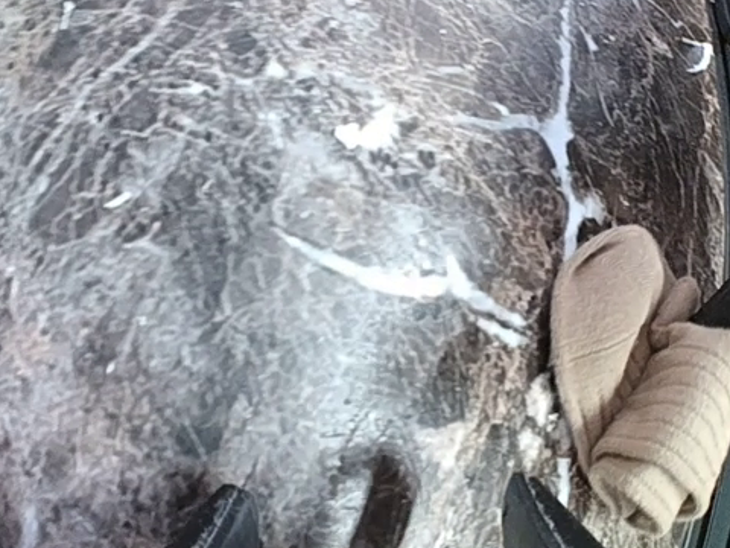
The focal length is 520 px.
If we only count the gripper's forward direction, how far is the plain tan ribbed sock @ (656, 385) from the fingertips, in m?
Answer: around 0.036 metres
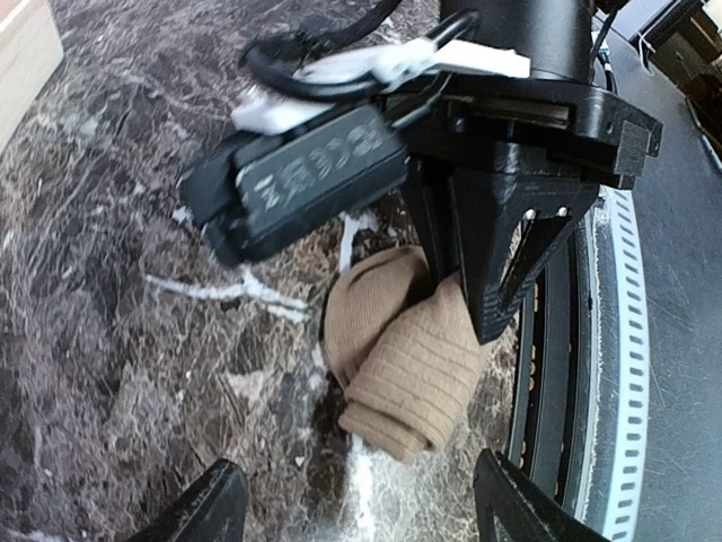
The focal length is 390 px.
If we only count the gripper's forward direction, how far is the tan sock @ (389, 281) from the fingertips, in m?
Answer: around 0.083 metres
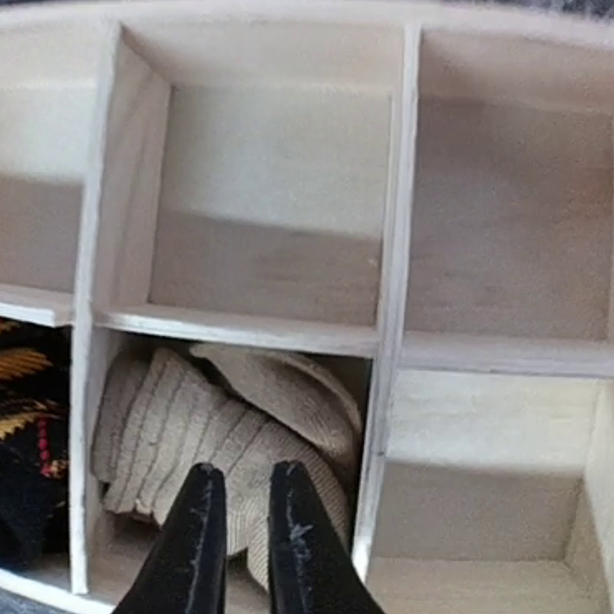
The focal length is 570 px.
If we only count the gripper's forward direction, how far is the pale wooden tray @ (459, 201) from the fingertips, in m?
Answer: around 0.087 metres
